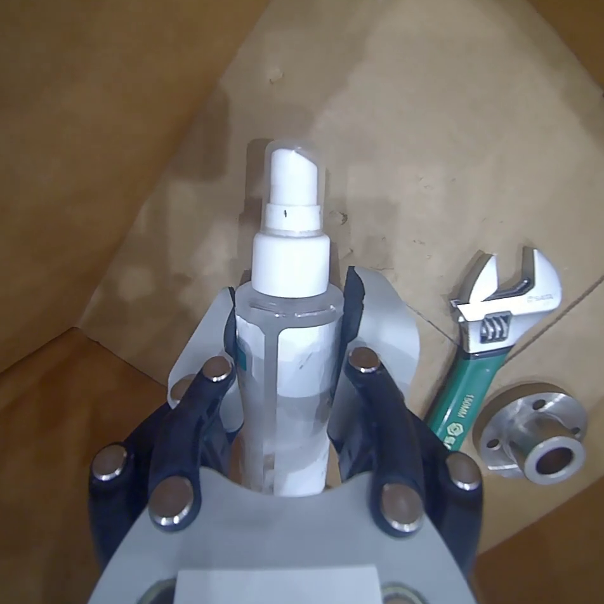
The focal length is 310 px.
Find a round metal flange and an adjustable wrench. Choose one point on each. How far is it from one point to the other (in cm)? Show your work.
Round metal flange: at (534, 441), depth ≈ 13.2 cm
Adjustable wrench: at (483, 351), depth ≈ 13.3 cm
Difference across the image ≈ 5.0 cm
Depth difference = 13.3 - 13.2 = 0.1 cm
Distance = sqrt(difference across the image^2 + depth difference^2) = sqrt(5.0^2 + 0.1^2) = 5.0 cm
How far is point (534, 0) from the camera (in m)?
0.091
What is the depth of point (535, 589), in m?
0.153
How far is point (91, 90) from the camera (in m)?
0.063
